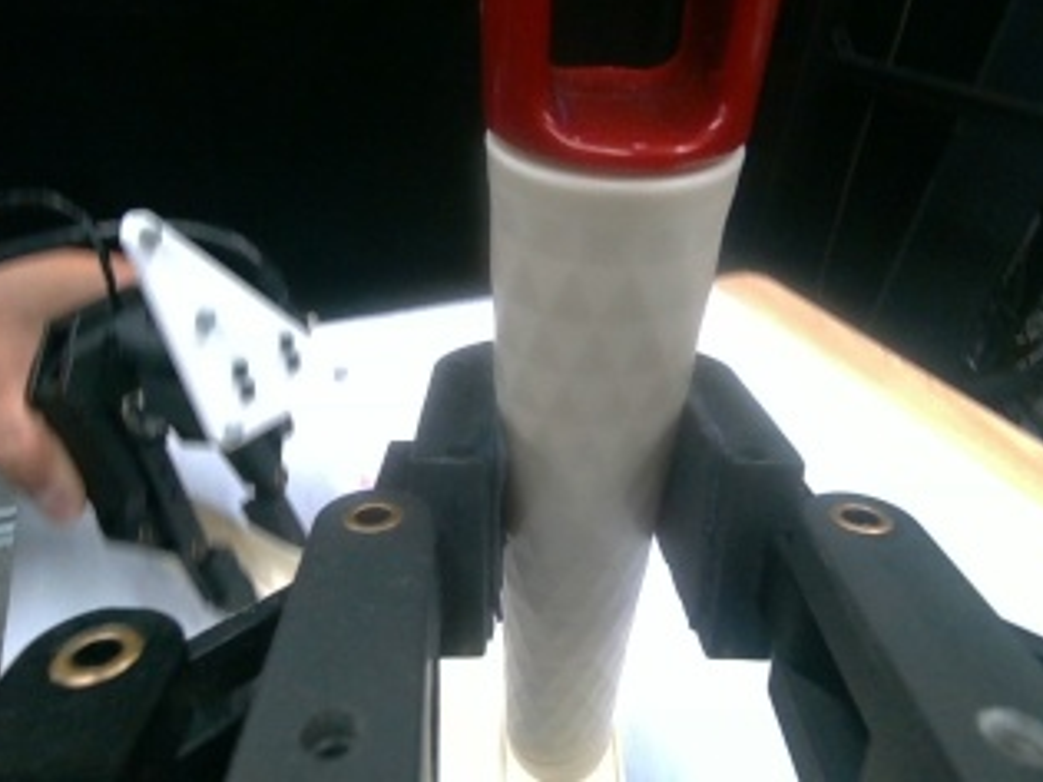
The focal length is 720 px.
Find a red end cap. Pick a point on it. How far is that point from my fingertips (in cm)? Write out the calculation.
Where the fingertips would meet: pixel (575, 426), depth ≈ 11.2 cm
Red end cap: pixel (600, 117), depth ≈ 6.7 cm
Ahead = object depth − fingertip depth = 6.7 − 11.2 = -4.5 cm
Right of the fingertips ≈ -0.1 cm
Down from the fingertips ≈ -3.1 cm
Distance = √(ahead² + right² + down²) = √((-4.5)² + (-0.1)² + (-3.1)²) = 5.5 cm
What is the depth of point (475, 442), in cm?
7.9
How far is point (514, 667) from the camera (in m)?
0.12
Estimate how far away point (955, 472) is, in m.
0.42
